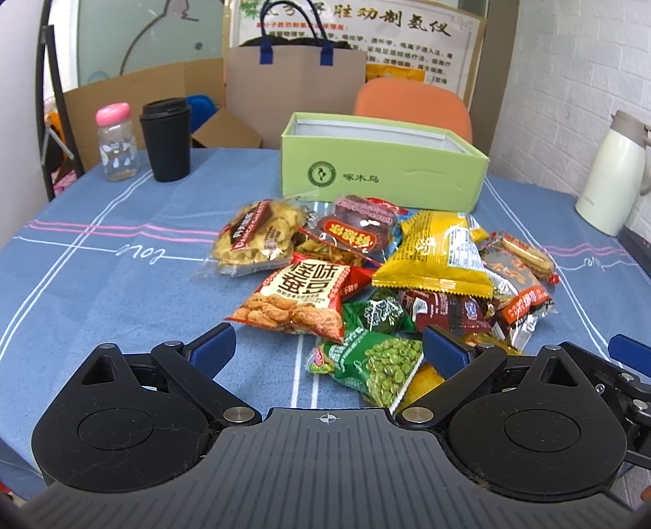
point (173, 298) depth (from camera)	10 inches.
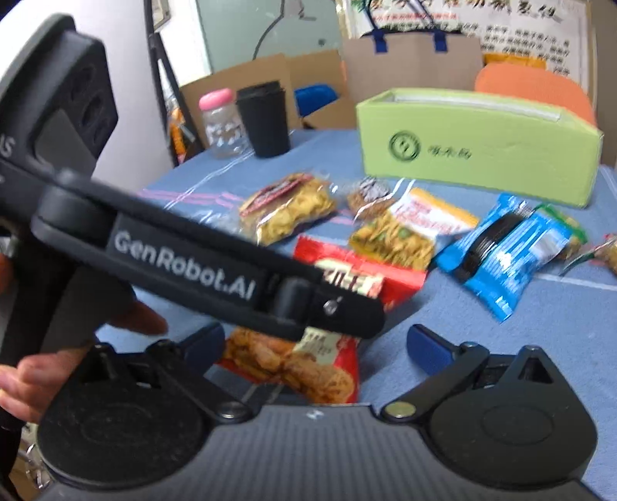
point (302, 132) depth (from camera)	22 inches.
